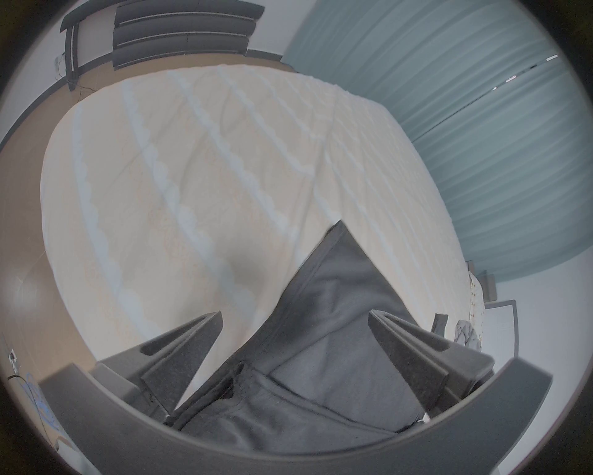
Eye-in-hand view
Query: From where the camera stands, is pixel (195, 113) or pixel (178, 208) closer?
Result: pixel (178, 208)
Query: what is distance between pixel (195, 113) and pixel (178, 208)
Result: ~136 mm
Query: Hey, which is nearer the camera, pixel (219, 131) or pixel (261, 122)?
Result: pixel (219, 131)
Query: Along the viewing direction, how far away is pixel (277, 218)?
Result: ~171 mm
Query: Where along the depth axis is pixel (194, 210), counting from the camera?
Result: ~130 mm
